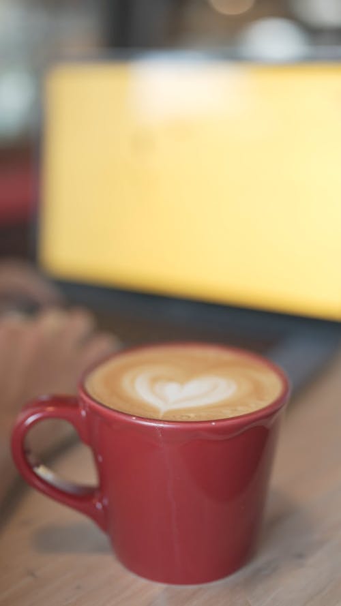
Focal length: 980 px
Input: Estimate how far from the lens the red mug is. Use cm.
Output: 41.6
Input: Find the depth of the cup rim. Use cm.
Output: 40.4
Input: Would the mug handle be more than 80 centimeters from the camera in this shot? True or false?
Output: false
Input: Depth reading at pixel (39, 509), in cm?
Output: 48.8
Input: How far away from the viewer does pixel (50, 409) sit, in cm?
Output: 43.8
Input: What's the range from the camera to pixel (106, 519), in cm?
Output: 44.8
